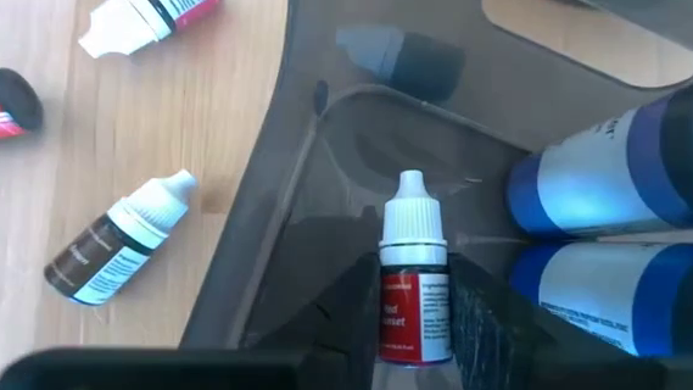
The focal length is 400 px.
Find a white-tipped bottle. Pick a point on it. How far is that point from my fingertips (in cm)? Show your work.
Where the fingertips would meet: at (413, 279), depth ≈ 10.9 cm
White-tipped bottle: at (414, 246), depth ≈ 9.6 cm
Forward = object depth − fingertip depth = 9.6 − 10.9 = -1.3 cm
Right of the fingertips ≈ -0.1 cm
Down from the fingertips ≈ -1.0 cm
Total distance = √(forward² + right² + down²) = √((-1.3)² + (-0.1)² + (-1.0)²) = 1.6 cm
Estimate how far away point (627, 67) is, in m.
0.170
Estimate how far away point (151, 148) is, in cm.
13.4
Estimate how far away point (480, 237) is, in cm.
15.0
